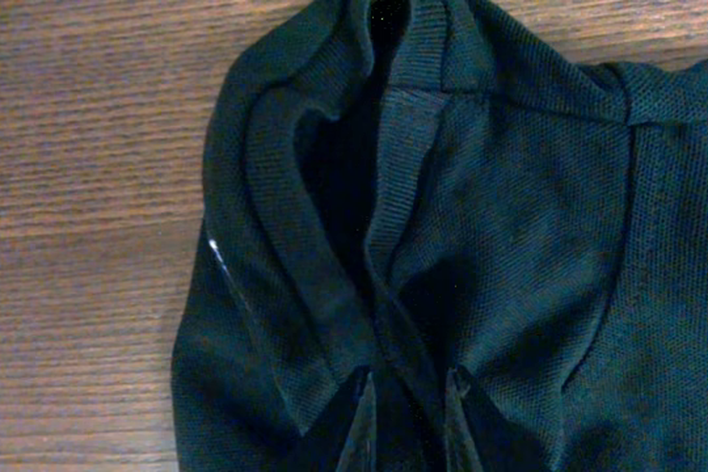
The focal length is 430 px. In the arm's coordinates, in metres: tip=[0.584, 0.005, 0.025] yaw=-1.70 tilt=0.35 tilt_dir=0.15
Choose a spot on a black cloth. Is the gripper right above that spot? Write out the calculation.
Black cloth: at (513, 277)
Where the gripper would land: (417, 355)
Error right in the picture ≈ 0.024 m
Error up in the picture ≈ 0.021 m
Picture right, in the arm's axes = (cos(yaw), sin(yaw)) = (cos(-1.70), sin(-1.70)) = (-0.129, -0.992)
Picture up, in the arm's axes = (-sin(yaw), cos(yaw)) = (0.992, -0.129)
Move = error right × picture right + error up × picture up = 0.024 × (-0.129, -0.992) + 0.021 × (0.992, -0.129) = (0.018, -0.027) m
Goal = tip + move = (0.584, 0.005) + (0.018, -0.027) = (0.602, -0.022) m
Distance to move = √(0.018² + (-0.027)²) = 0.032 m
Lined up (within 0.02 m)? 0.032 ≥ 0.02, so no
